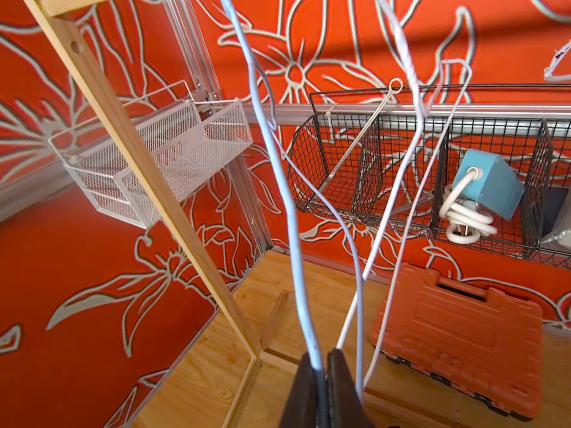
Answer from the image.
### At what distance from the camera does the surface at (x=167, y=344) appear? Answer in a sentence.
From where the picture was taken, the surface at (x=167, y=344) is about 69.6 centimetres away.

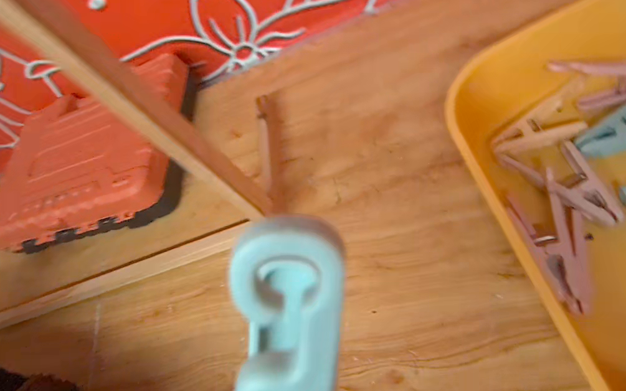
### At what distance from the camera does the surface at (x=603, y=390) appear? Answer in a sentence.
From where the picture was taken, the surface at (x=603, y=390) is about 18.5 centimetres away.

